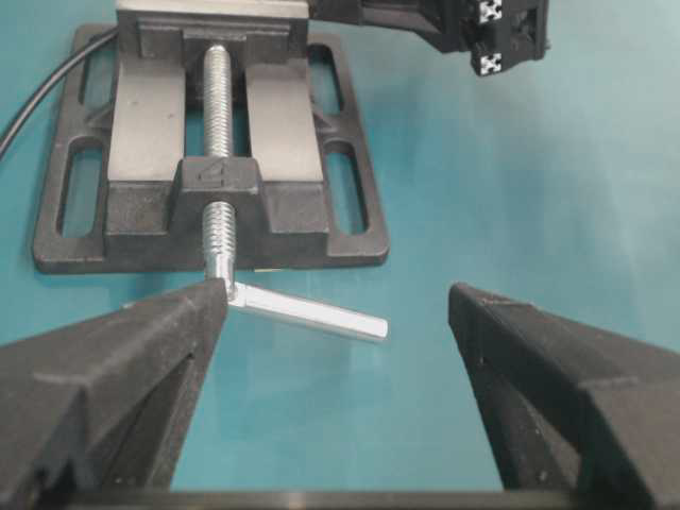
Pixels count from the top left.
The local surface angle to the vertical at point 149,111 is 87°.
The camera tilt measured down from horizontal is 49°.
